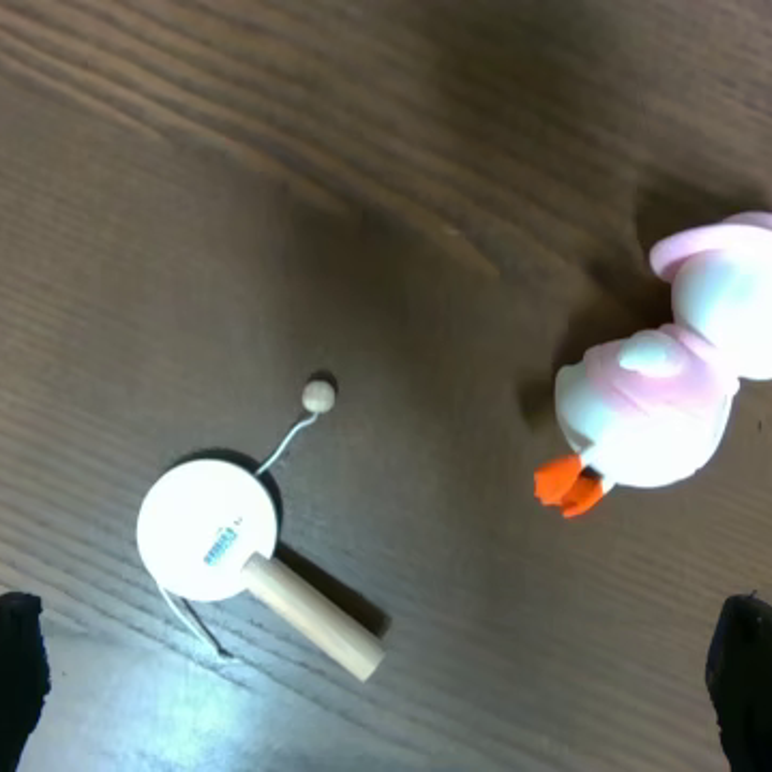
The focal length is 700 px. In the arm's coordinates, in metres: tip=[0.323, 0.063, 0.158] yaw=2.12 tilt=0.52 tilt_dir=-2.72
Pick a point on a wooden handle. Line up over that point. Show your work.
Wooden handle: pixel (279, 588)
Going straight down, the gripper lands at: (330, 503)
Offset right in the picture ≈ -0.019 m
Offset up in the picture ≈ -0.028 m
Picture right, in the arm's axes = (cos(yaw), sin(yaw)) = (cos(2.12), sin(2.12)) = (-0.522, 0.853)
Picture up, in the arm's axes = (-sin(yaw), cos(yaw)) = (-0.853, -0.522)
Move = offset right × picture right + offset up × picture up = -0.019 × (-0.522, 0.853) + (-0.028) × (-0.853, -0.522) = (0.034, -0.002) m
New position = tip + move = (0.323, 0.063) + (0.034, -0.002) = (0.357, 0.061) m
Length of the move = √(0.034² + (-0.002)²) = 0.034 m
Lined up already (within 0.02 m)? 0.034 ≥ 0.02, so no
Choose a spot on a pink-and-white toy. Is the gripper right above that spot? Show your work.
Pink-and-white toy: pixel (760, 292)
Going straight down, the gripper lands at: (330, 503)
Offset right in the picture ≈ 0.134 m
Offset up in the picture ≈ 0.074 m
Picture right, in the arm's axes = (cos(yaw), sin(yaw)) = (cos(2.12), sin(2.12)) = (-0.522, 0.853)
Picture up, in the arm's axes = (-sin(yaw), cos(yaw)) = (-0.853, -0.522)
Move = offset right × picture right + offset up × picture up = 0.134 × (-0.522, 0.853) + 0.074 × (-0.853, -0.522) = (-0.133, 0.076) m
New position = tip + move = (0.323, 0.063) + (-0.133, 0.076) = (0.190, 0.139) m
Length of the move = √((-0.133)² + 0.076²) = 0.153 m
Lined up (within 0.02 m)? 0.153 ≥ 0.02, so no
